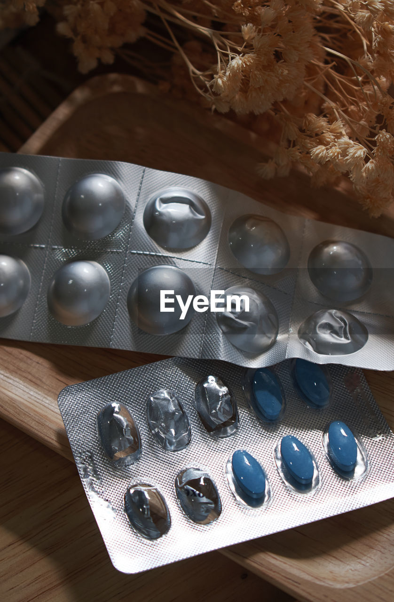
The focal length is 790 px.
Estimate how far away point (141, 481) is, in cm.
16.0
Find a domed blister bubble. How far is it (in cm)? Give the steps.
Pixel: (333, 333)
Opposite edges: (298, 330), (367, 335)
Size in the image = sqrt((367 - 298)^2 + (335 - 330)^2) = 69 px
Actual size ≈ 1.5 cm
Depth = focal length * actual size / size in the image = 790 * 1.5 / 69 = 17.2 cm
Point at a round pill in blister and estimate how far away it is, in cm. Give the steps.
Pixel: (156, 295)
Opposite edges: (150, 333), (171, 265)
Size in the image = sqrt((171 - 150)^2 + (333 - 265)^2) = 71 px
Actual size ≈ 1.5 cm
Depth = focal length * actual size / size in the image = 790 * 1.5 / 71 = 16.7 cm
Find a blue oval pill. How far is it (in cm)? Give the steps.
Pixel: (266, 394)
Opposite edges: (261, 368), (271, 419)
Size in the image = sqrt((271 - 261)^2 + (419 - 368)^2) = 52 px
Actual size ≈ 1.1 cm
Depth = focal length * actual size / size in the image = 790 * 1.1 / 52 = 16.7 cm
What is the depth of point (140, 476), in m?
0.161
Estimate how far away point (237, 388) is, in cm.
16.9
